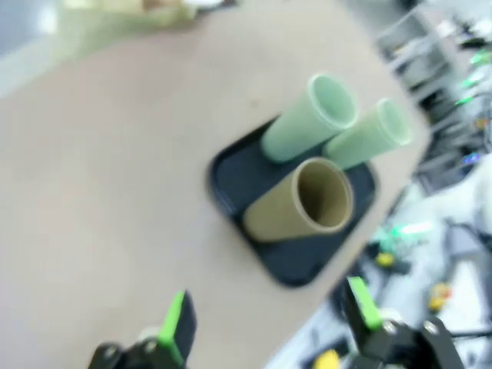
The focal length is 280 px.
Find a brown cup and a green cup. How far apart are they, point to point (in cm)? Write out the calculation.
Brown cup: pixel (310, 203), depth ≈ 39.6 cm
Green cup: pixel (289, 132), depth ≈ 42.2 cm
Difference in the image plane ≈ 11.0 cm
Depth difference = 42.2 − 39.6 = 2.6 cm
Straight-line distance = √(difference in the image plane² + depth difference²) = √(11.0² + 2.6²) = 11.3 cm
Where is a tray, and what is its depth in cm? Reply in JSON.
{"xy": [243, 174], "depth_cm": 46.3}
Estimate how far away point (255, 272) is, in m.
0.43
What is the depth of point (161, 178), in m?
0.41
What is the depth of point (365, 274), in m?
0.71
